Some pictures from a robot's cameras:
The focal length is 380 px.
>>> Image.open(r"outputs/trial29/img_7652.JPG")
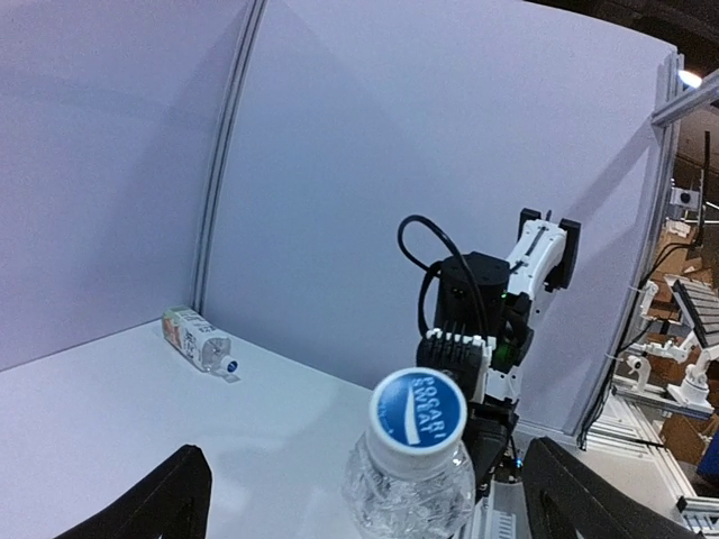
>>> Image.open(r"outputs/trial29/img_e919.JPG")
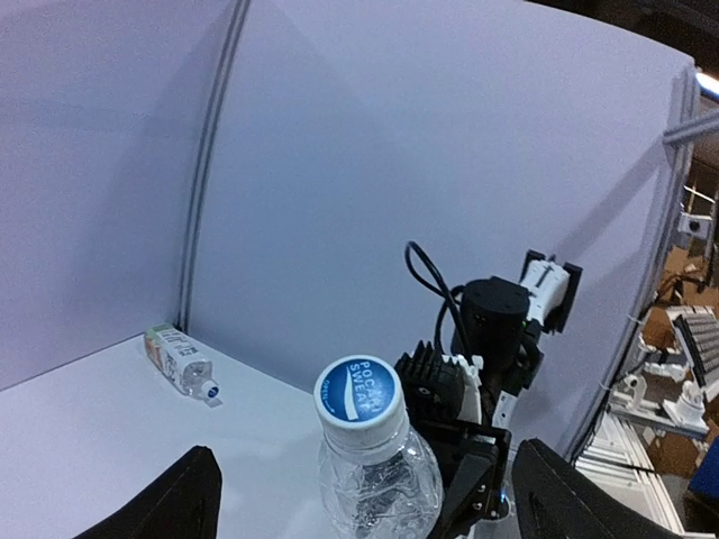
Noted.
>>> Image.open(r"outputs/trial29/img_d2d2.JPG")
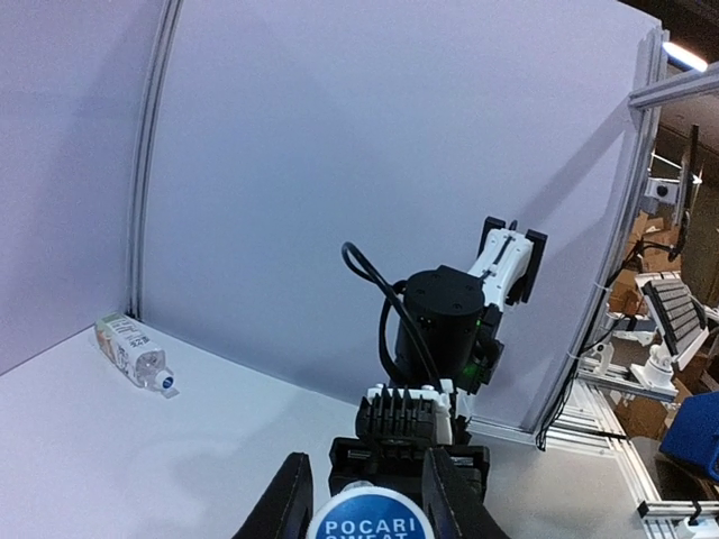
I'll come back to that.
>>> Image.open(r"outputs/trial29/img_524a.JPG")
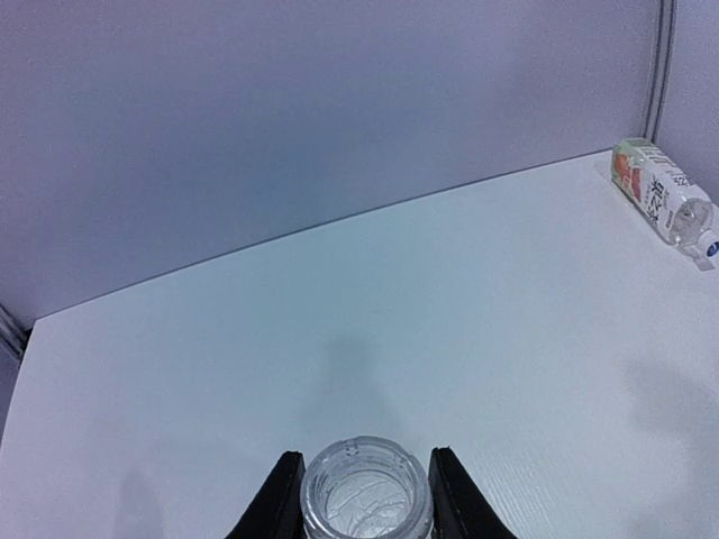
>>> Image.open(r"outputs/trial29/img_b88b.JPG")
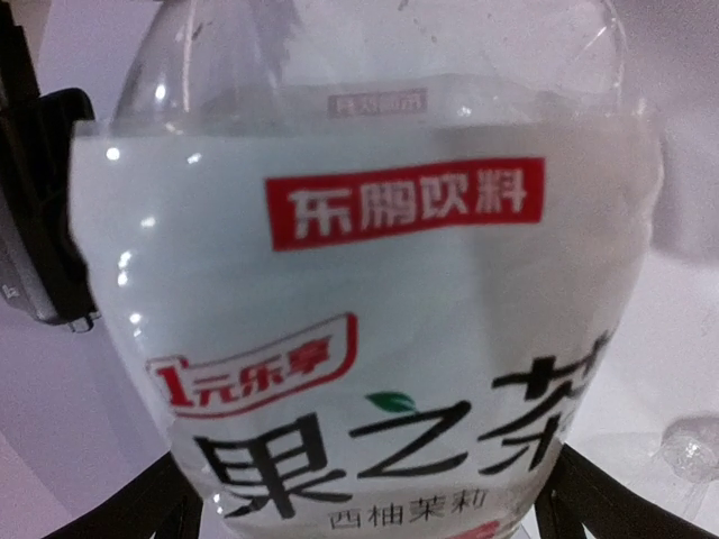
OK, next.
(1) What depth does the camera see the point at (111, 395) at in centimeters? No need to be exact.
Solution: approx. 52 cm
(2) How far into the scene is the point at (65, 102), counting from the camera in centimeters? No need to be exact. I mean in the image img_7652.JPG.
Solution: approx. 49 cm
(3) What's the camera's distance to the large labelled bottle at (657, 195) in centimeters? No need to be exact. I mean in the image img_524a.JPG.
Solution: approx. 38 cm
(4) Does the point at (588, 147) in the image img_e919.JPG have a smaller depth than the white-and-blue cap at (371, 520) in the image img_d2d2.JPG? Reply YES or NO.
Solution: NO
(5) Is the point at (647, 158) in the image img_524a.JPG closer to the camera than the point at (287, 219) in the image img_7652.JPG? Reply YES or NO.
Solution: YES
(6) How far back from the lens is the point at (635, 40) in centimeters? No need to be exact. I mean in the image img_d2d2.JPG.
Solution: approx. 51 cm
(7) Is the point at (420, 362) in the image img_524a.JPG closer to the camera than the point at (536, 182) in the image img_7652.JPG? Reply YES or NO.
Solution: YES
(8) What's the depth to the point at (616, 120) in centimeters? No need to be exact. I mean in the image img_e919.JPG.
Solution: approx. 58 cm
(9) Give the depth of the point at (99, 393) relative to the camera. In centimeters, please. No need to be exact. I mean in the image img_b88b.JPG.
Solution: approx. 52 cm
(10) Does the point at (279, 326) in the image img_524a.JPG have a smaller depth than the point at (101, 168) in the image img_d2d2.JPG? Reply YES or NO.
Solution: YES
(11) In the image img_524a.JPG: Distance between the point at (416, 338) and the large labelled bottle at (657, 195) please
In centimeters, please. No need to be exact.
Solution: approx. 37 cm
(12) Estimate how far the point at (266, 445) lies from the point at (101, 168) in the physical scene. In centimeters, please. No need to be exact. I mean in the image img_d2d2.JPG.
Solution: approx. 63 cm
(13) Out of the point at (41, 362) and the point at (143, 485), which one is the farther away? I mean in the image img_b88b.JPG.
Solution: the point at (41, 362)
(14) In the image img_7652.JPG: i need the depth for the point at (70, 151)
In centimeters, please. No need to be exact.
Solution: approx. 53 cm
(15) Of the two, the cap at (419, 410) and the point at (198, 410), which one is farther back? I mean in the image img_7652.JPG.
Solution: the point at (198, 410)
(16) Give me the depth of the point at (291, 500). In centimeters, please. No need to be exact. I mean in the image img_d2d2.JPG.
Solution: approx. 7 cm
